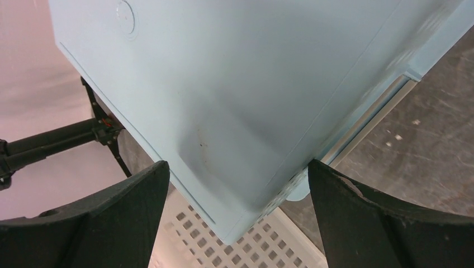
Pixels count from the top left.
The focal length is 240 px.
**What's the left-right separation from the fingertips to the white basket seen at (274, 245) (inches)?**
right 1.3

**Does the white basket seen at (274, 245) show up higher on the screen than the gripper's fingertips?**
no

